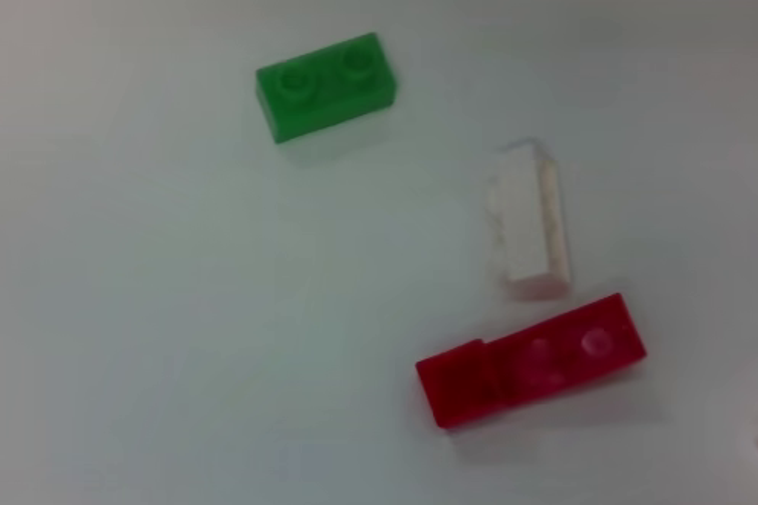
depth of the green block at (x=314, y=90)
I need it in cm. No need to be exact. Answer in a sentence. Answer: Its depth is about 22 centimeters.
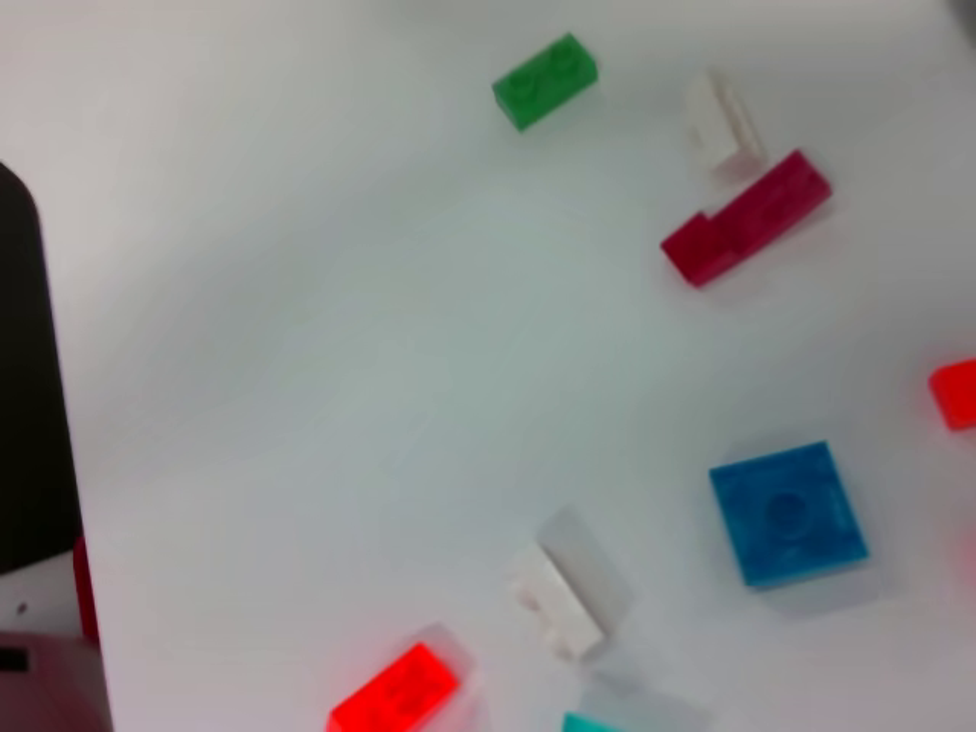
depth of the green block at (x=557, y=72)
I need it in cm. No need to be exact. Answer in a sentence. Answer: Its depth is about 30 centimeters.
